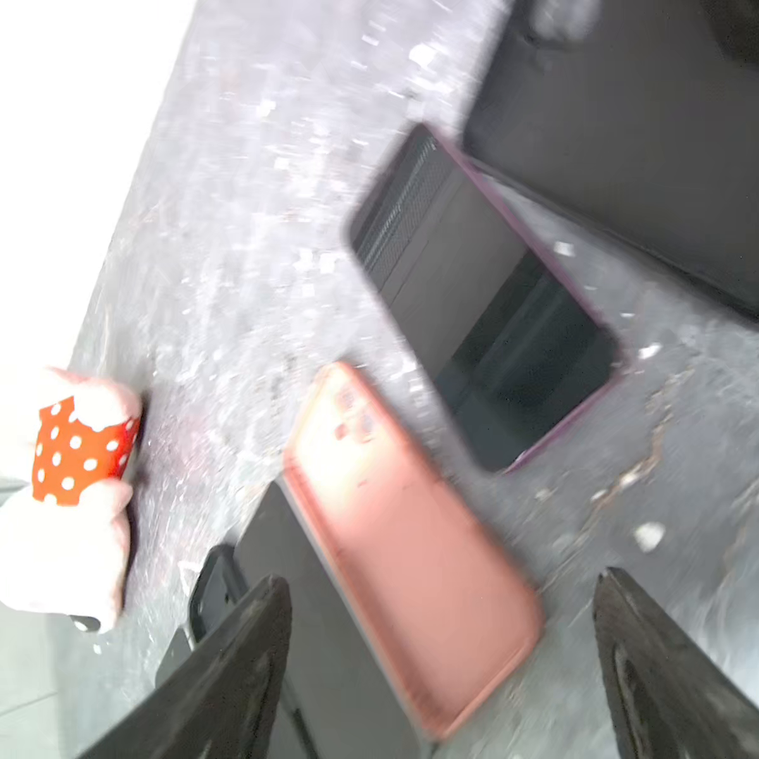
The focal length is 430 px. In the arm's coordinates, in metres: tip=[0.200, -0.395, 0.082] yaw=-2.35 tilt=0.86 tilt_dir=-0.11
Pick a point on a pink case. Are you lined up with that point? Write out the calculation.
Pink case: at (414, 552)
Going straight down, the gripper lands at: (558, 540)
Error right in the picture ≈ -0.067 m
Error up in the picture ≈ -0.013 m
Picture right, in the arm's axes = (cos(yaw), sin(yaw)) = (cos(-2.35), sin(-2.35)) = (-0.703, -0.711)
Picture up, in the arm's axes = (-sin(yaw), cos(yaw)) = (0.711, -0.703)
Move = error right × picture right + error up × picture up = -0.067 × (-0.703, -0.711) + (-0.013) × (0.711, -0.703) = (0.038, 0.057) m
Goal = tip + move = (0.200, -0.395) + (0.038, 0.057) = (0.238, -0.338) m
Distance to move = √(0.038² + 0.057²) = 0.069 m
Lined up (within 0.02 m)? 0.069 ≥ 0.02, so no
